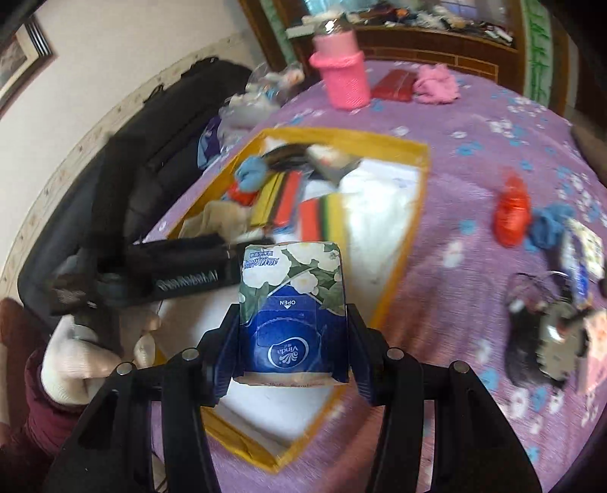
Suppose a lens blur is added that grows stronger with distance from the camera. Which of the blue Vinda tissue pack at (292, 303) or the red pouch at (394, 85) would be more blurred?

The red pouch.

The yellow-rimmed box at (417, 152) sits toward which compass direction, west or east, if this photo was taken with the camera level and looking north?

East.

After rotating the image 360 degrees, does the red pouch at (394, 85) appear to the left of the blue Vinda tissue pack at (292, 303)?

No.

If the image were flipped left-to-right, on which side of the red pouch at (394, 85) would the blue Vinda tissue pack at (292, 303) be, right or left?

Right.

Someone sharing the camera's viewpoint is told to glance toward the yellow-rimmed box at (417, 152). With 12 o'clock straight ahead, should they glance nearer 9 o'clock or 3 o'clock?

3 o'clock.

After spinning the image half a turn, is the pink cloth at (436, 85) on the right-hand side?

No.

